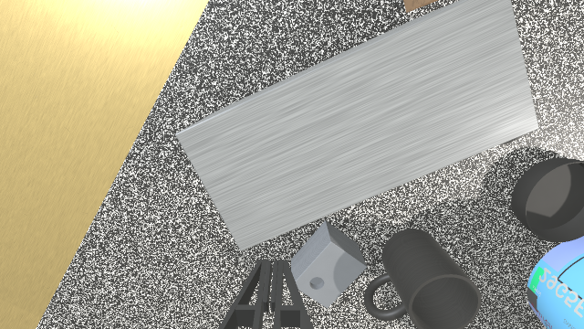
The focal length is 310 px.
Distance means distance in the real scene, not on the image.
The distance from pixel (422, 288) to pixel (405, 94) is 25.9 cm.
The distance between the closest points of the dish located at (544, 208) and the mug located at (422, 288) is 8.8 cm.
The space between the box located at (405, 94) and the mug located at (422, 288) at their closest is 11.7 cm.
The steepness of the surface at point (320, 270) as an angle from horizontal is 0°.
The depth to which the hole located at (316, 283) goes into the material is 0.8 cm.
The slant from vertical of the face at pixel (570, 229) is 6°.
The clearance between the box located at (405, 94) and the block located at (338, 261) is 6.9 cm.
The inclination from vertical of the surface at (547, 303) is 8°.
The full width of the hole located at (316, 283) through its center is 1.5 cm.
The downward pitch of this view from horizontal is 74°.
